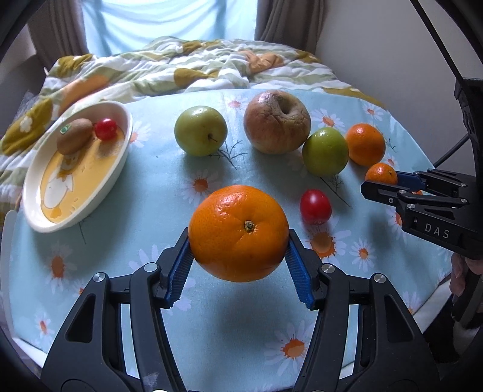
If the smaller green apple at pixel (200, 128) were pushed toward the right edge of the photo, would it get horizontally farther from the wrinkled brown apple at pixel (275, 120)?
no
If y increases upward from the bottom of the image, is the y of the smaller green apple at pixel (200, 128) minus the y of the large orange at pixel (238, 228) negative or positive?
positive
